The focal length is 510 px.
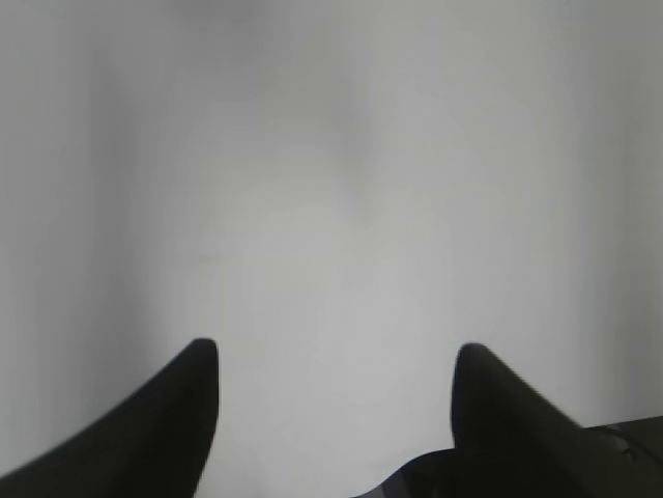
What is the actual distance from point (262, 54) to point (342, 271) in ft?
0.471

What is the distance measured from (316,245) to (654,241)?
21.8 cm

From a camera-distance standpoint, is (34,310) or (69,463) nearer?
(69,463)

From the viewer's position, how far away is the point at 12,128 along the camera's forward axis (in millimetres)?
314

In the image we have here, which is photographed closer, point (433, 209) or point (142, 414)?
point (142, 414)

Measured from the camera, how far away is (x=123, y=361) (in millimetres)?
336

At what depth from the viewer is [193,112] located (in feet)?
1.035

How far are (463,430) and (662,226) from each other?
0.293 meters

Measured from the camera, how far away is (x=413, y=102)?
318 millimetres

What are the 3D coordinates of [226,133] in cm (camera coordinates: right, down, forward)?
(-6.6, -6.1, 31.8)

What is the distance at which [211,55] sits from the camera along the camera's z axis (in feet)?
1.021

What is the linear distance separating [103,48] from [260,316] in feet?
0.626

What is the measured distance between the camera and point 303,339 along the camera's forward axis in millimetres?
336

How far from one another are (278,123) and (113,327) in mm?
169

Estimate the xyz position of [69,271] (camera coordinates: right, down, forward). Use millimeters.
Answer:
(-167, 25, 327)

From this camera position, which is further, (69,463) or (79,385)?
(79,385)

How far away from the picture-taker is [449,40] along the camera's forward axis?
12.33 inches

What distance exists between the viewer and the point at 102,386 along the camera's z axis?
33.7cm

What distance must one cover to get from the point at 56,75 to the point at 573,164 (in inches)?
12.74

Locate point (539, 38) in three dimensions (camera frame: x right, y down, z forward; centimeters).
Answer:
(12.7, -11.8, 31.4)

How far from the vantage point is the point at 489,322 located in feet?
1.106
